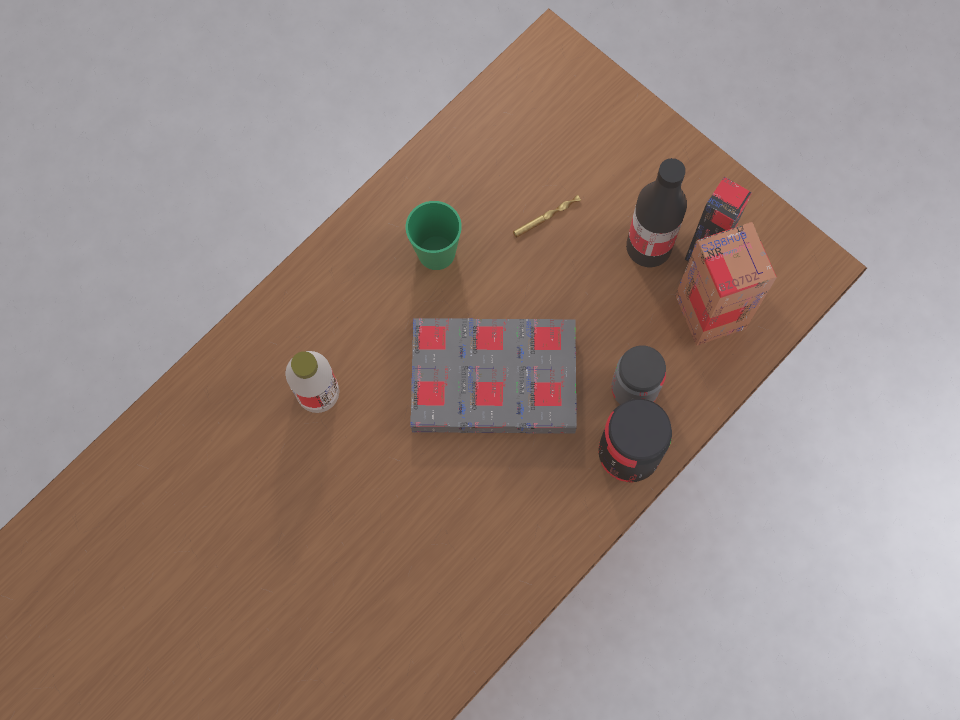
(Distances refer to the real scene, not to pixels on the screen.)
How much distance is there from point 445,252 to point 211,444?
1.241 ft

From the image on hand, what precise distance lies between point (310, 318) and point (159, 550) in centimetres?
34.5

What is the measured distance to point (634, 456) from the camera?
148.1 centimetres

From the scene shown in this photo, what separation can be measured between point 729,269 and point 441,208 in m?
0.37

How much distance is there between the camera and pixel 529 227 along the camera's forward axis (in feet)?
5.54

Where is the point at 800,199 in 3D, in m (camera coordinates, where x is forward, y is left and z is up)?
(2.377, -0.588, 0.294)

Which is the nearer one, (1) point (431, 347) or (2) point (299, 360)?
(2) point (299, 360)

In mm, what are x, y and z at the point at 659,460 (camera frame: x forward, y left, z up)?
(1519, -210, -118)

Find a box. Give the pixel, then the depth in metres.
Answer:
(721, 211), 1.511 metres

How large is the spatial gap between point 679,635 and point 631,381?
76.7cm

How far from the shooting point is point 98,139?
7.967 ft

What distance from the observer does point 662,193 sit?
1.50 metres

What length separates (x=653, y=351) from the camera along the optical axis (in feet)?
5.09

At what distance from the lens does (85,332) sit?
231.9 cm

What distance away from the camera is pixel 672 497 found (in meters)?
2.22

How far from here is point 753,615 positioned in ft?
7.10

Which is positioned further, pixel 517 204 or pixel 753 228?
pixel 517 204

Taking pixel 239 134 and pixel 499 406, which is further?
pixel 239 134
